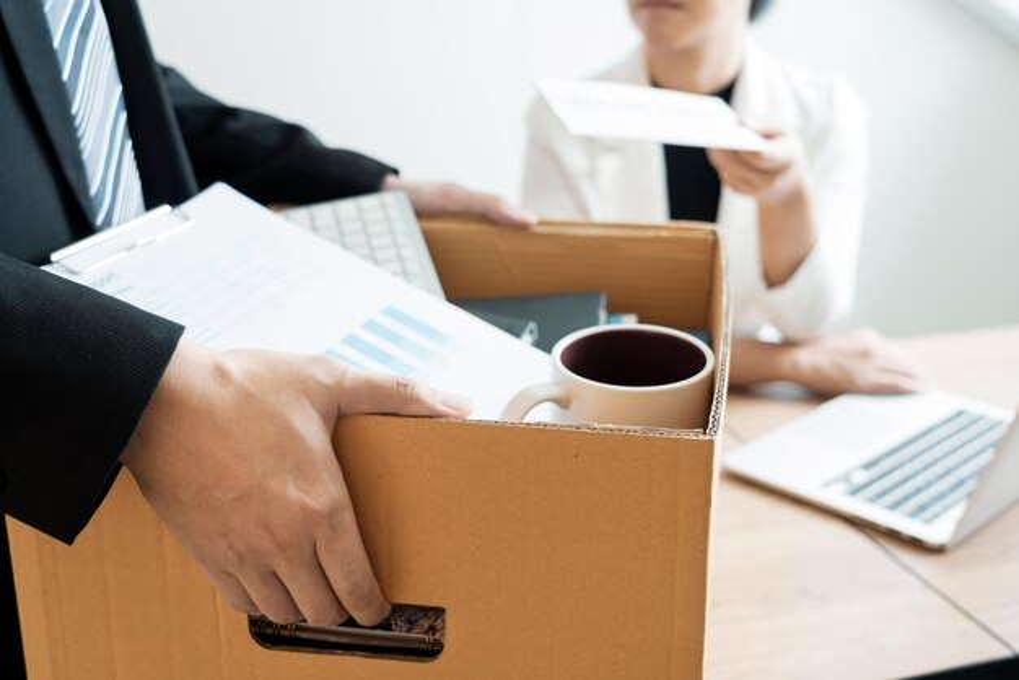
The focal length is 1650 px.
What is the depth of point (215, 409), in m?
0.855
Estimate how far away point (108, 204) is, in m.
1.065
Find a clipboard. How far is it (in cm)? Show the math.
Location: (295, 296)
Endpoints: (56, 252), (544, 374)
Span in the image = √((544 - 56)² + (374 - 252)²) = 503 px
Real span ≈ 30.3 cm
Distance = focal length × real span / span in the image = 1650 × 30.3 / 503 = 99.4 cm
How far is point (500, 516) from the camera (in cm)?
85.6
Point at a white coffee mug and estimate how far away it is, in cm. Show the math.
Location: (625, 378)
Endpoints: (507, 404), (712, 373)
Span in the image = √((712 - 507)² + (404 - 373)²) = 207 px
Real span ≈ 12.3 cm
Distance = focal length × real span / span in the image = 1650 × 12.3 / 207 = 98.0 cm
